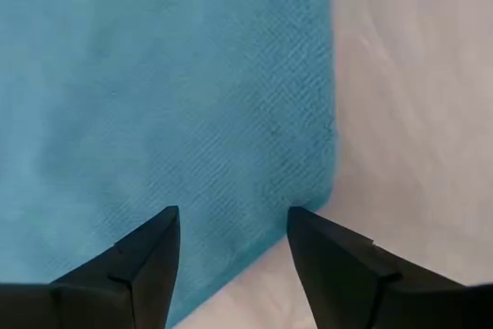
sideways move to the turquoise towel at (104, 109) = Left by 5.6 cm
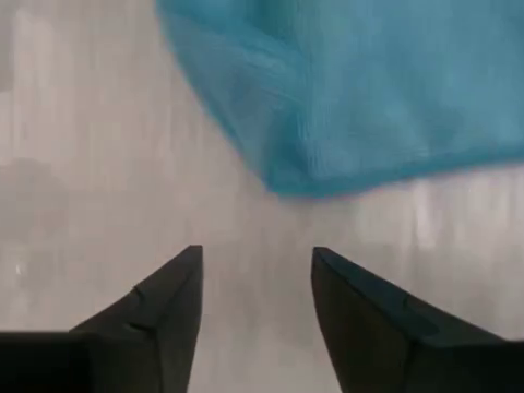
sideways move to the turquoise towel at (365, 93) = Right by 4.2 cm
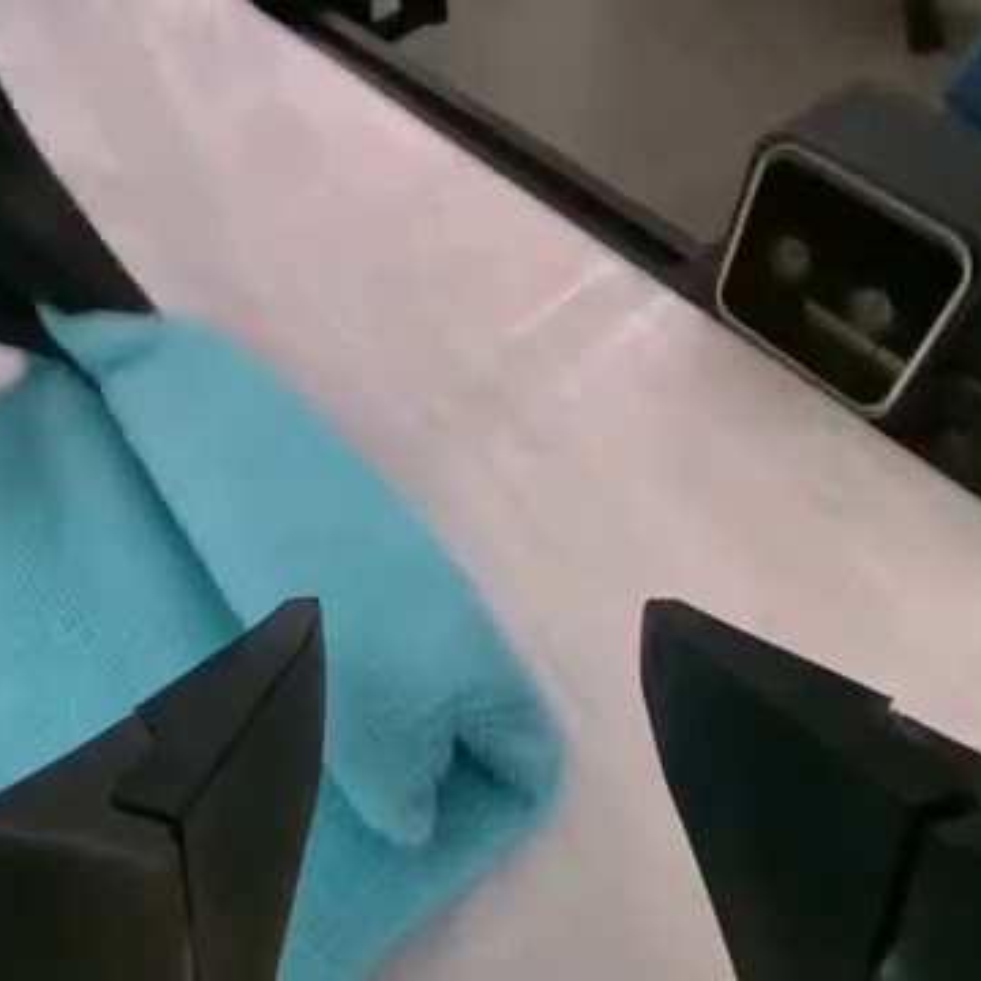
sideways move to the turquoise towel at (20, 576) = Left by 9.2 cm
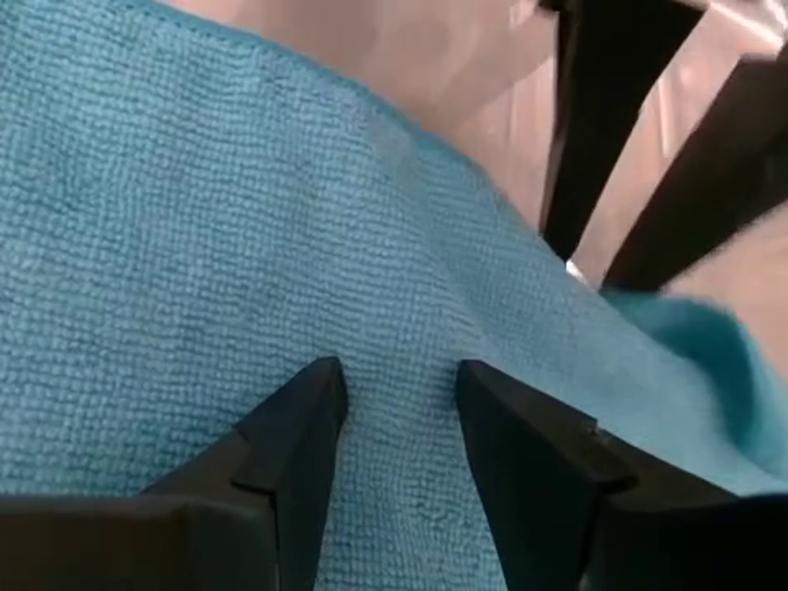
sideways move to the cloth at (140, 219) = Left by 4.9 cm
